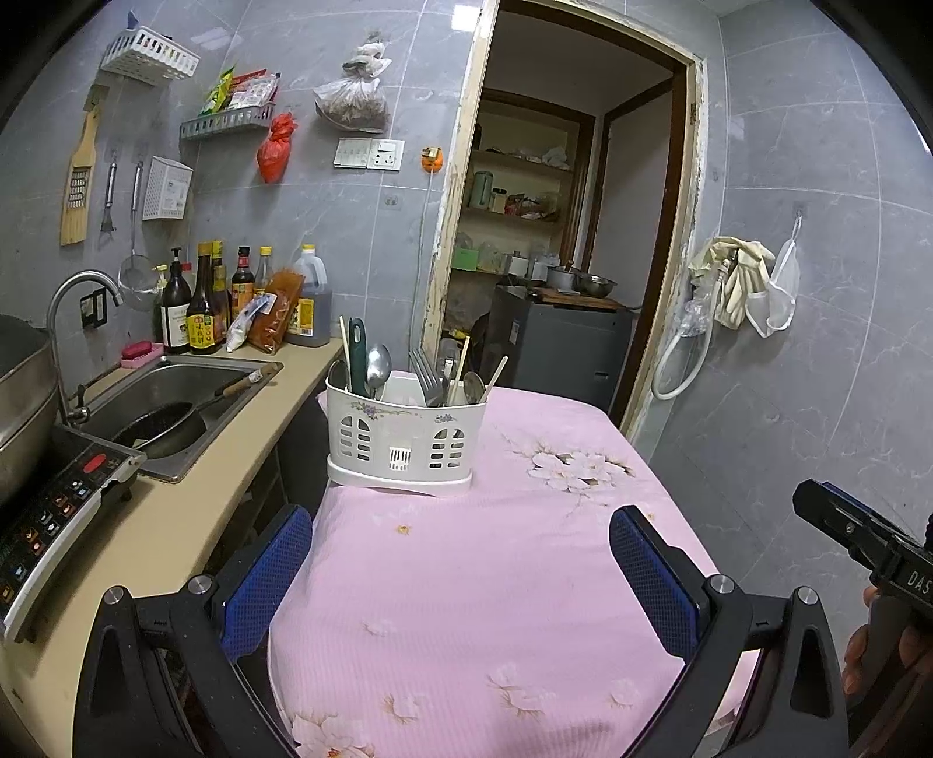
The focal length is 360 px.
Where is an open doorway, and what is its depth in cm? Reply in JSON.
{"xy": [554, 233], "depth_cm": 207.4}
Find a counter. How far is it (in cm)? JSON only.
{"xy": [193, 513], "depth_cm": 30.6}
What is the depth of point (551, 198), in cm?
197.6
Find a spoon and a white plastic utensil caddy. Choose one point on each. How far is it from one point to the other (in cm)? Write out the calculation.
Spoon: pixel (378, 364), depth ≈ 43.3 cm
White plastic utensil caddy: pixel (403, 444), depth ≈ 40.0 cm
Offset across the image ≈ 10.1 cm
Depth offset = 43.3 − 40.0 = 3.3 cm
Straight-line distance = √(offset across the image² + depth offset²) = √(10.1² + 3.3²) = 10.6 cm
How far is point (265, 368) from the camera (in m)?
0.59
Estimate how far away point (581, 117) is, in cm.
161.0
